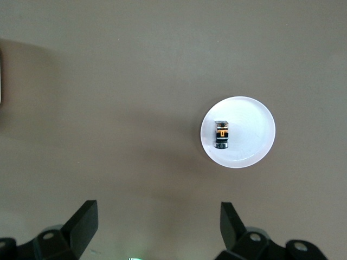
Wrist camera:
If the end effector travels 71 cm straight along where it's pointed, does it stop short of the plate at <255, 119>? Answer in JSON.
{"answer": false}
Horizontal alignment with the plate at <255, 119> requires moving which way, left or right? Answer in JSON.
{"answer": "right"}
